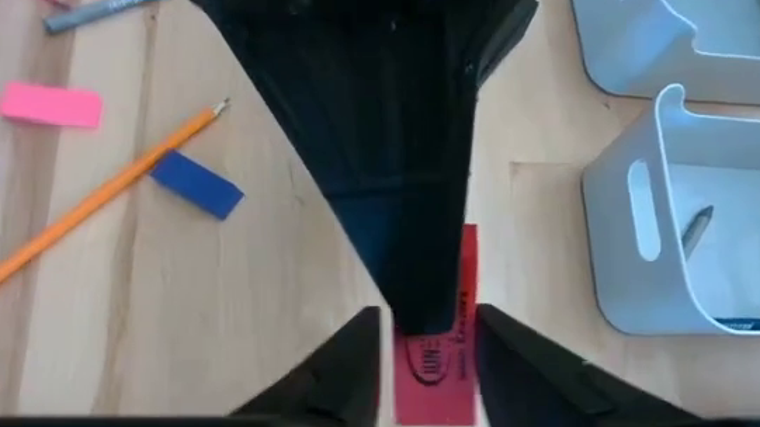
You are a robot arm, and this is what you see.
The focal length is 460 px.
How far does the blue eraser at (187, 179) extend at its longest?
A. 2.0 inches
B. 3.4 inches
A.
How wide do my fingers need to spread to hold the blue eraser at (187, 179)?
0.9 inches.
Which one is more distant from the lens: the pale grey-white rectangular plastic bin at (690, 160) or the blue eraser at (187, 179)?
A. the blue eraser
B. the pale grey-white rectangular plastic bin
B.
